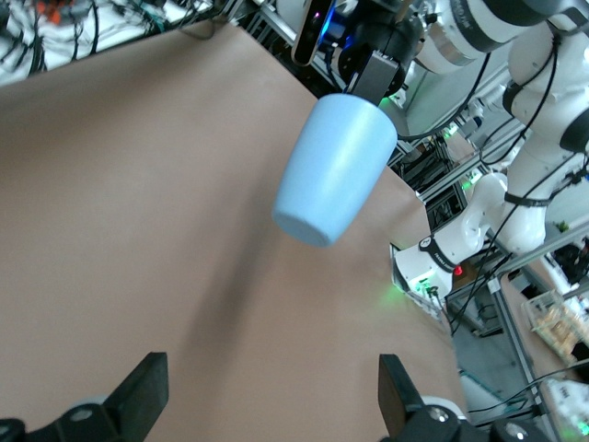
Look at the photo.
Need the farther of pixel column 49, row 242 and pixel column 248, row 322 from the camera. pixel column 248, row 322
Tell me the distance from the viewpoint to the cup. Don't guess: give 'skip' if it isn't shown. approx. 10.9 inches
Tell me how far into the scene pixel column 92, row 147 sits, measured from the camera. approx. 23.7 inches
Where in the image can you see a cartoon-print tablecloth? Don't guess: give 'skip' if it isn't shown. skip
